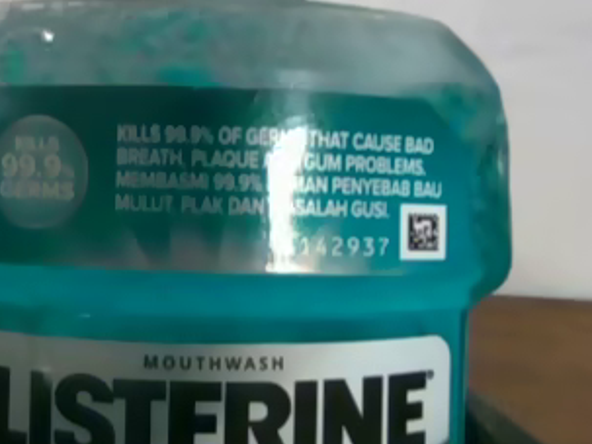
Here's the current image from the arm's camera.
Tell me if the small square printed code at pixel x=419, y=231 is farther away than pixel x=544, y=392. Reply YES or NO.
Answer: NO.
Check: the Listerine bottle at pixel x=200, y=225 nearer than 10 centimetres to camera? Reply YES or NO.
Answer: YES.
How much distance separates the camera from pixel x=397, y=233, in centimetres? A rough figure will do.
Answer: 7 centimetres.
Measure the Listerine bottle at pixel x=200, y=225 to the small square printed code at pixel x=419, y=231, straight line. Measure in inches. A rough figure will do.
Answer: 1 inch.
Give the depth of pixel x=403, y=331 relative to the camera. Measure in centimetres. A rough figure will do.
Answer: 7 centimetres.
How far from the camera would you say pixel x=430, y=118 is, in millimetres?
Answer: 71 millimetres.
